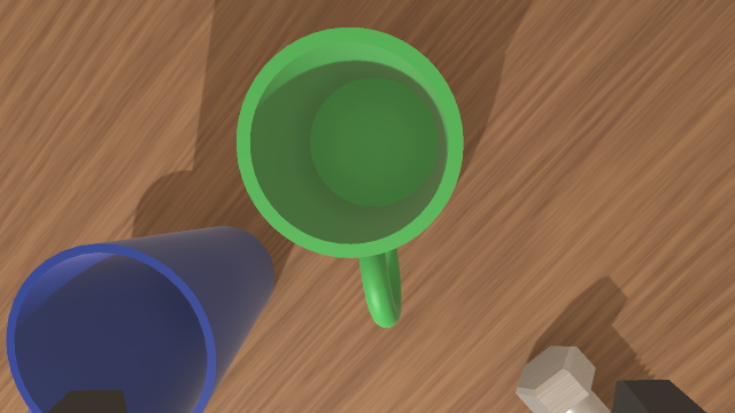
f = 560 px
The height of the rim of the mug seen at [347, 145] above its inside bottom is 8.3 centimeters.
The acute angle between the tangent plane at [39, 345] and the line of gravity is 6 degrees.
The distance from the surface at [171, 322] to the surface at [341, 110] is 13.1 centimeters.
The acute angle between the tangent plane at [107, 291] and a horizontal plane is 84 degrees.
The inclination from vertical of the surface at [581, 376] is 31 degrees.
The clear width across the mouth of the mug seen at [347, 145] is 6.7 centimeters.
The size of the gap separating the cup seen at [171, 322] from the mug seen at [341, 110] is 2.9 centimeters.
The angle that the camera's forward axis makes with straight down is 10 degrees.
